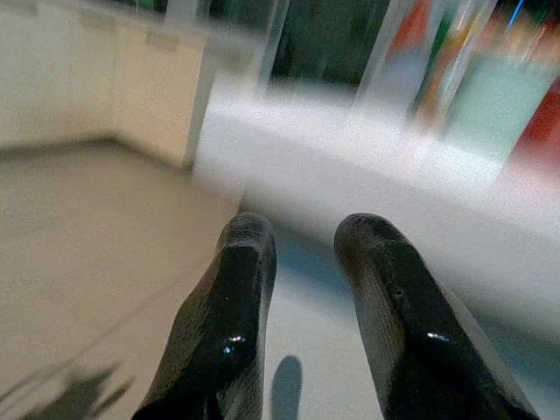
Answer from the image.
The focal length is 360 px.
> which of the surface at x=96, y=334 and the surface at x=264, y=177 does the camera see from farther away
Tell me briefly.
The surface at x=96, y=334, by depth.
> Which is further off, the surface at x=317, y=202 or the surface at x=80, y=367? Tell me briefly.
My answer is the surface at x=80, y=367.
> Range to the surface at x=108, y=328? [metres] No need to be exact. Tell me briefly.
Roughly 0.93 metres.
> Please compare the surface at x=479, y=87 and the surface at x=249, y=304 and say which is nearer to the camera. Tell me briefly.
The nearer one is the surface at x=249, y=304.
